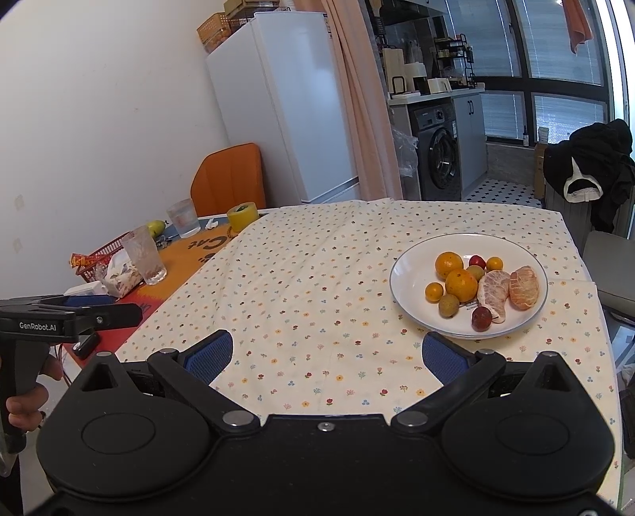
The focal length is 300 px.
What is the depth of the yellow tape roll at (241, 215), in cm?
77.0
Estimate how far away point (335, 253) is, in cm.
52.9
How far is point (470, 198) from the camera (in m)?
2.206
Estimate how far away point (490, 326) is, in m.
0.296
